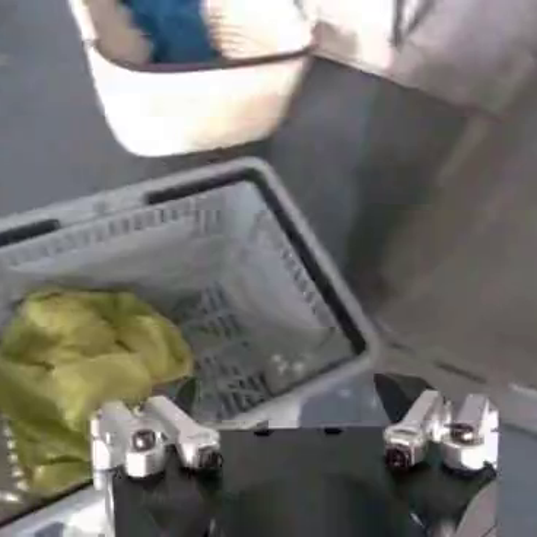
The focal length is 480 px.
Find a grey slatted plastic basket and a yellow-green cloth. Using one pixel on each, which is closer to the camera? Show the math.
Grey slatted plastic basket: pixel (199, 240), depth ≈ 65.5 cm
Yellow-green cloth: pixel (88, 349), depth ≈ 56.7 cm
Depths: 56.7 < 65.5
Answer: yellow-green cloth
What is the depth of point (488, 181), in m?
0.43
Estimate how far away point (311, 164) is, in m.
0.93
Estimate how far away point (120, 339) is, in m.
0.61
